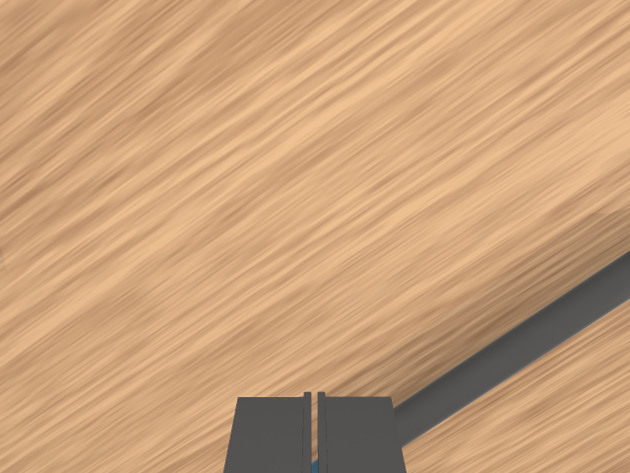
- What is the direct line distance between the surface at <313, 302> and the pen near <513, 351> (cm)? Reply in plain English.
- Around 4.8 centimeters, point to point.
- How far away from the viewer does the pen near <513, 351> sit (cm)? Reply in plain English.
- Its depth is about 13.3 centimeters.
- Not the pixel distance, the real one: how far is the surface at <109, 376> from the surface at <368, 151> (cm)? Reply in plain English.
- Somewhere around 7.9 centimeters.
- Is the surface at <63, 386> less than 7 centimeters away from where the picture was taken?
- no
